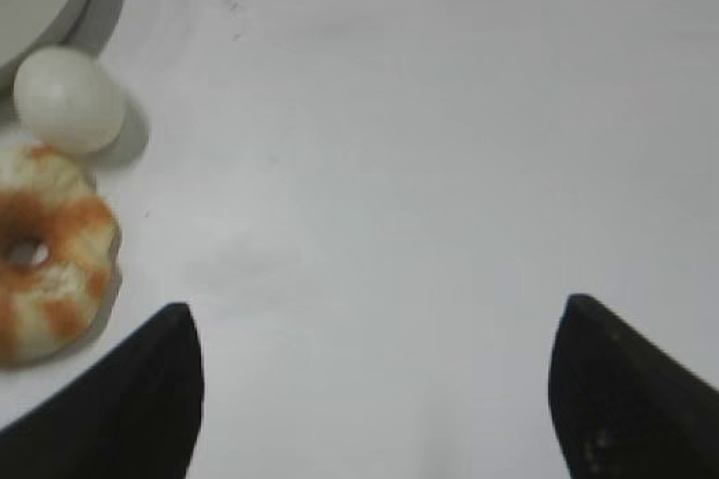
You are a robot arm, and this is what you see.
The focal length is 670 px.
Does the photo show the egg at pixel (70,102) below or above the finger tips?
above
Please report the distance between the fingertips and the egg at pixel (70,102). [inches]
9.9 inches
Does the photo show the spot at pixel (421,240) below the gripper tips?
no
